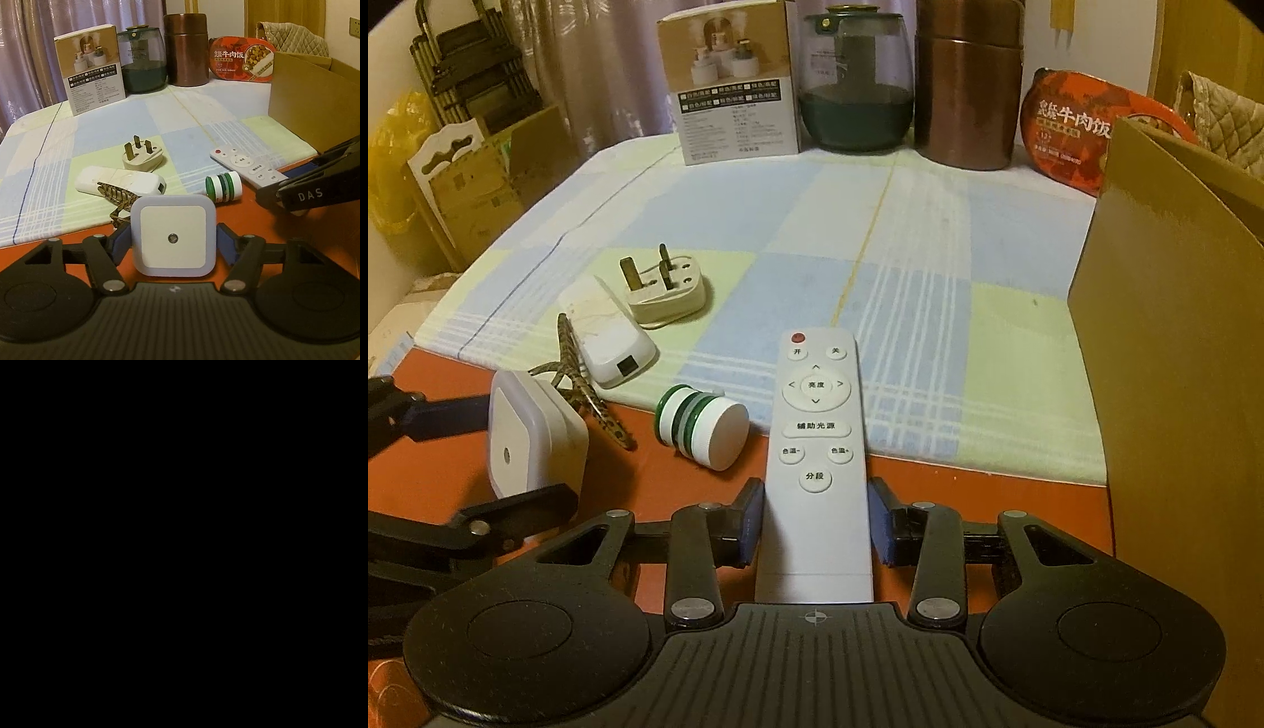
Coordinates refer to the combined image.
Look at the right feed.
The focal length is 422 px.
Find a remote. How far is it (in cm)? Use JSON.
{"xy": [816, 449], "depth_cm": 15.1}
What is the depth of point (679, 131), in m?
0.388
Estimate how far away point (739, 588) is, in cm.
13.9
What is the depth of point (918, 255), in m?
0.275
